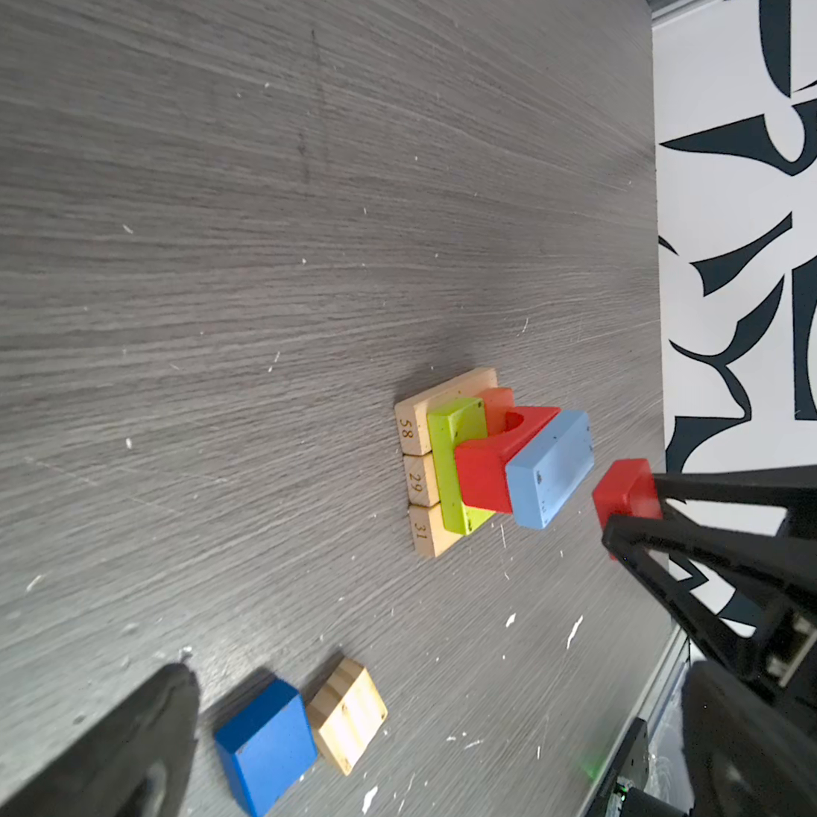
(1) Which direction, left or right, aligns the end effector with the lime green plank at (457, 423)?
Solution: right
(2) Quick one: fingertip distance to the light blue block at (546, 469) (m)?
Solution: 0.132
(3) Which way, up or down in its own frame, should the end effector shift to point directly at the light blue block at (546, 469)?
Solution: down
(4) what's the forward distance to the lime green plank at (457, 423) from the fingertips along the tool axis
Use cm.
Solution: 15.5
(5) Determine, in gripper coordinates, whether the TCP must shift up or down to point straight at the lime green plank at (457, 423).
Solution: down
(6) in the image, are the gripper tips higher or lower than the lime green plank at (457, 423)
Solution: lower
